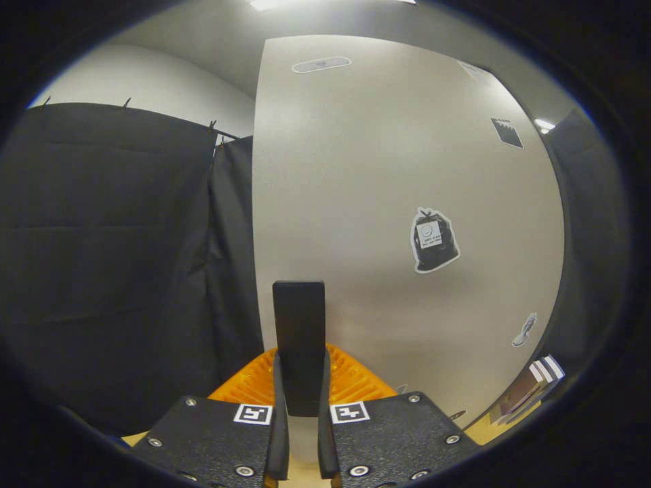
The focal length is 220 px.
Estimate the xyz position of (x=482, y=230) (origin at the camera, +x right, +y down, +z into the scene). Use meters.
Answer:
(0.141, -0.016, 0.163)

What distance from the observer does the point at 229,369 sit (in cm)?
93.8

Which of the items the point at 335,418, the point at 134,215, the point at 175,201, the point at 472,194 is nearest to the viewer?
the point at 335,418

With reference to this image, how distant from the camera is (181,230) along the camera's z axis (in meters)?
0.976

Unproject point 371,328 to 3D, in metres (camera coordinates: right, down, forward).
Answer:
(0.040, 0.080, 0.171)

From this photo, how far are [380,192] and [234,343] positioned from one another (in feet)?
3.748

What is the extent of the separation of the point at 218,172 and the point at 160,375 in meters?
1.337

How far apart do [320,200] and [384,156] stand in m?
0.072

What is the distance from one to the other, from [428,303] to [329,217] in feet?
0.388

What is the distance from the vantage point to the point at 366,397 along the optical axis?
0.264ft

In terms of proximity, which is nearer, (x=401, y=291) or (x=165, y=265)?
(x=401, y=291)

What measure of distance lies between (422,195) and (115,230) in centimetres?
105.1

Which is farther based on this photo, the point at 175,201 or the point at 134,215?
the point at 175,201

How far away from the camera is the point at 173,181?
3.083 ft

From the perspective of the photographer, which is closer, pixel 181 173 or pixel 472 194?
pixel 472 194

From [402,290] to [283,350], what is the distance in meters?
0.106

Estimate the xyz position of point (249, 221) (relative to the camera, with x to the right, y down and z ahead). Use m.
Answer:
(-0.388, -0.138, 1.097)

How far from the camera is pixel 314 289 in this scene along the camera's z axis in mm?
137

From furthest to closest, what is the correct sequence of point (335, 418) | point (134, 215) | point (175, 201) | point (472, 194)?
point (175, 201)
point (134, 215)
point (472, 194)
point (335, 418)

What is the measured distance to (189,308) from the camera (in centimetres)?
90.9

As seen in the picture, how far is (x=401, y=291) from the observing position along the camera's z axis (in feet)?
0.558

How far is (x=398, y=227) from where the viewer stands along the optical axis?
0.563 feet

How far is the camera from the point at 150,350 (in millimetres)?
659
